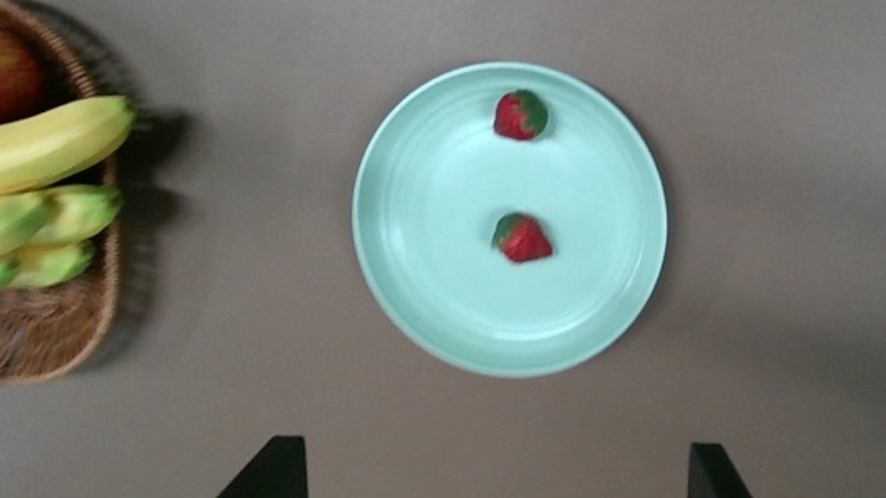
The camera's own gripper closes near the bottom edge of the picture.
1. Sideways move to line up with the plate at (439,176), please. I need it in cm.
left 5.6 cm
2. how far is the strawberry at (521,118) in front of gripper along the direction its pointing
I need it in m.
0.226 m
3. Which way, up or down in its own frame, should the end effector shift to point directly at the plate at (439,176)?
up
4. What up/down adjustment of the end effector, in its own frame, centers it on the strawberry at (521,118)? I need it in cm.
up 11.0 cm
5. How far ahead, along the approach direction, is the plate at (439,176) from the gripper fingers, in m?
0.269 m
